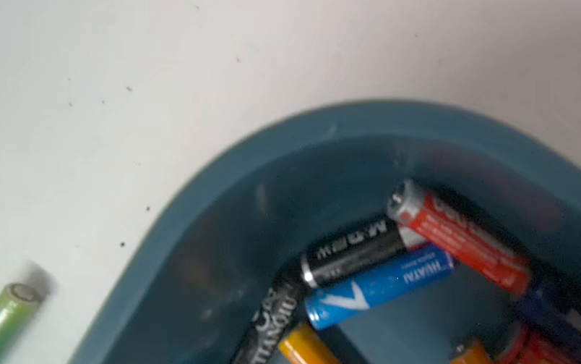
the depth at the surface at x=145, y=271? Round it. Answer: ~9 centimetres
hey which is further back, the blue battery @ x=378, y=287 or the surface at x=154, y=275 Answer: The blue battery @ x=378, y=287
How far away does the surface at x=128, y=206 sit from the point where this was shot? Round it. Answer: ~16 centimetres
Which is nearer in depth, the surface at x=577, y=71 or the surface at x=141, y=151? Answer: The surface at x=577, y=71
How far does the blue battery @ x=378, y=287 sit from the surface at x=154, y=275? Round it. Answer: ~6 centimetres
What is the depth value of the surface at x=388, y=17? Round it. Answer: ~14 centimetres
i need the depth for the surface at x=315, y=271
Round it. Answer: ~14 centimetres
Measure how far the surface at x=145, y=271 and the surface at x=128, y=206 are from each other. Round it. Answer: ~7 centimetres
